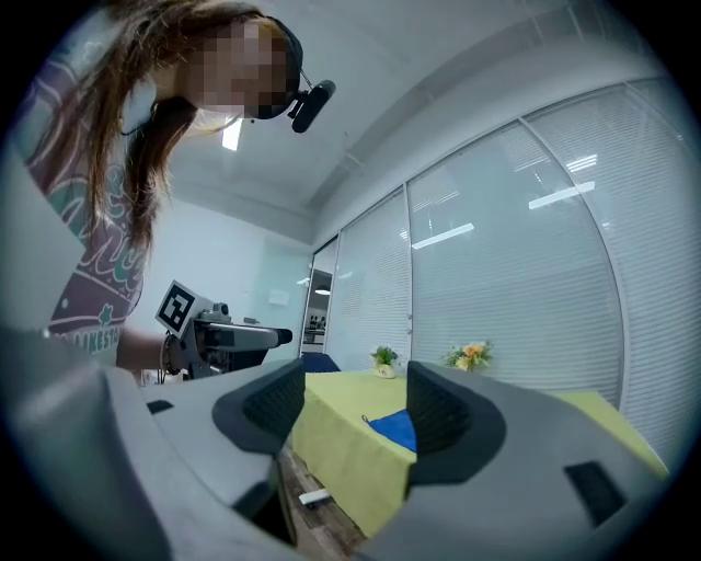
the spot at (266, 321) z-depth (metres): 2.18
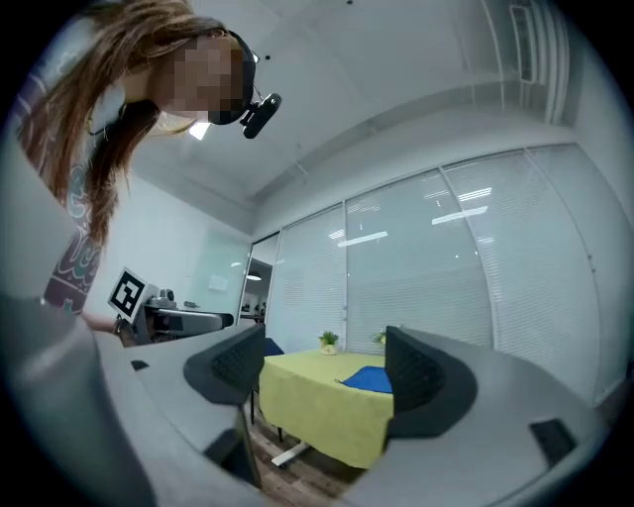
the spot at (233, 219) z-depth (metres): 2.51
